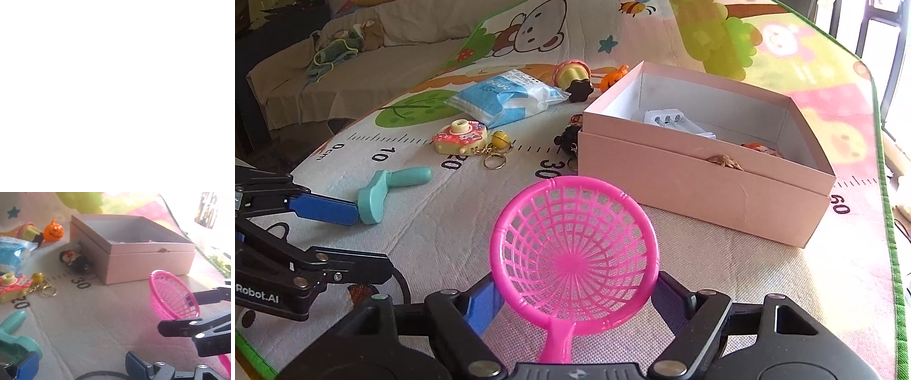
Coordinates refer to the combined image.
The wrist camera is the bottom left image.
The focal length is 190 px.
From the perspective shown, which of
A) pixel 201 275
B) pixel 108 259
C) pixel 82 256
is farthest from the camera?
pixel 201 275

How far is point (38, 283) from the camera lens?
0.274m

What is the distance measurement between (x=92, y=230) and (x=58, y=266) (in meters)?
0.088

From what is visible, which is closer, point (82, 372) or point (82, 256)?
point (82, 372)

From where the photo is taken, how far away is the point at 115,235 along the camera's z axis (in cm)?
49.0

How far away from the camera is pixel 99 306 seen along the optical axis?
0.857 feet

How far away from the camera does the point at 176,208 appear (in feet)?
6.844

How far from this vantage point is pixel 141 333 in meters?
0.230

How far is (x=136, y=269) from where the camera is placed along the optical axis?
32.0 cm

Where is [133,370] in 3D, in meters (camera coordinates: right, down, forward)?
(0.014, 0.055, 0.121)

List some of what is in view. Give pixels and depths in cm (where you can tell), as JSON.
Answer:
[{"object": "play mat", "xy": [106, 317], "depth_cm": 24.4}, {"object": "orange pumpkin", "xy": [54, 232], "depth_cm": 42.9}, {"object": "teal toy handle", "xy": [10, 336]}]

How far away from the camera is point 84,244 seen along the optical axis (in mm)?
358

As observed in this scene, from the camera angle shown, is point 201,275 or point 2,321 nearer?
point 2,321

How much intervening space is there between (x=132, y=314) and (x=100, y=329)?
5.4 centimetres

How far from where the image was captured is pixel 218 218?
171.5 cm

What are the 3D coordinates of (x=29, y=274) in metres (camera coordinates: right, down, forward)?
(-0.144, -0.022, 0.303)

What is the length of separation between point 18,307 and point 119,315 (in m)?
0.134

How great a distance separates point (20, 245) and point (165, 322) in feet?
0.868
